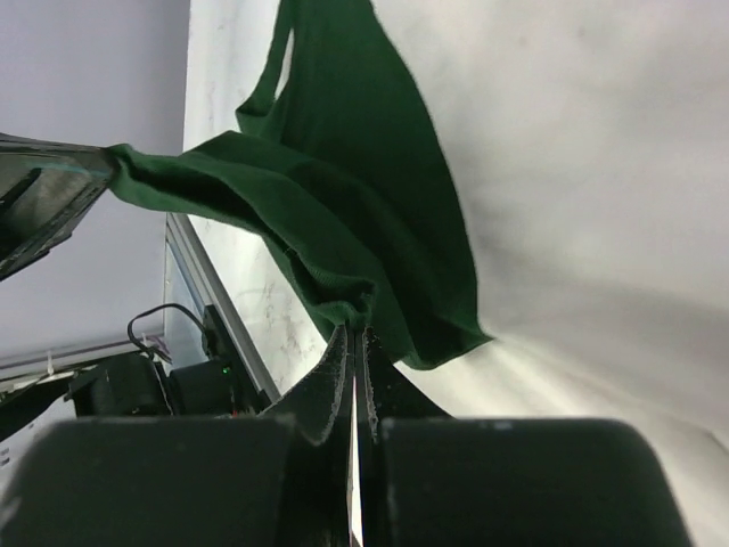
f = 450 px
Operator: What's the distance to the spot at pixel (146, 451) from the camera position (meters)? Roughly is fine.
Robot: 0.03
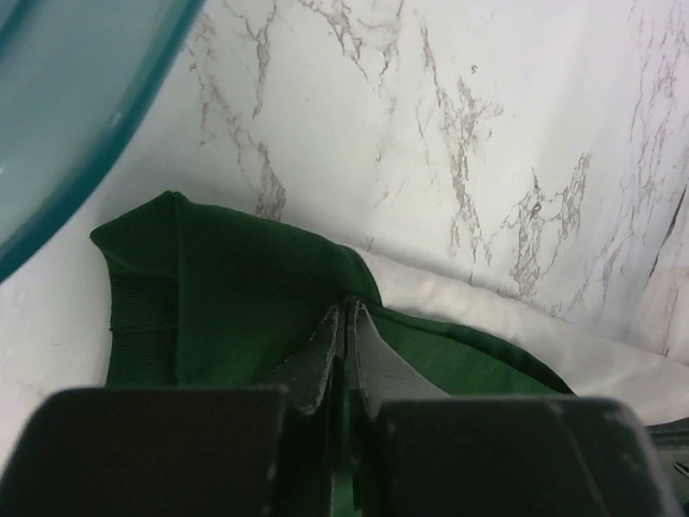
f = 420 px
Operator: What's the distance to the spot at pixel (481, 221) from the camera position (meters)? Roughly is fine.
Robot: 0.21
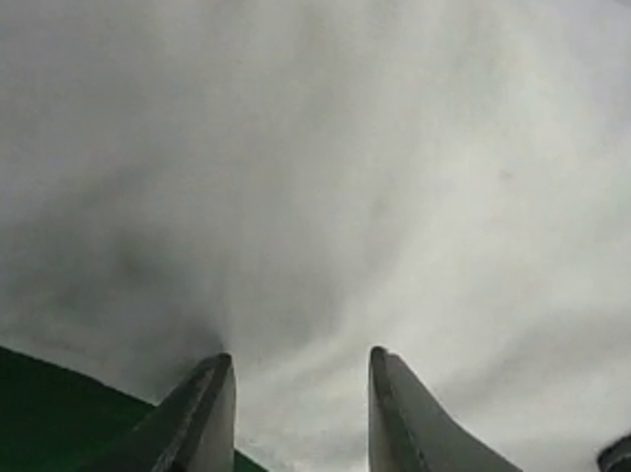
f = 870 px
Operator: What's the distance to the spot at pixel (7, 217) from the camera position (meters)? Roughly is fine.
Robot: 0.12
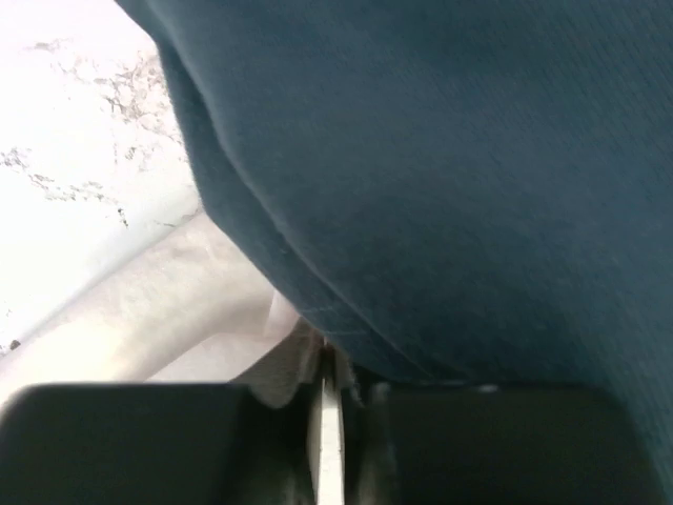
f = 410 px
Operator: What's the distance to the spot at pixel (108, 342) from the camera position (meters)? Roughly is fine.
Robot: 0.20
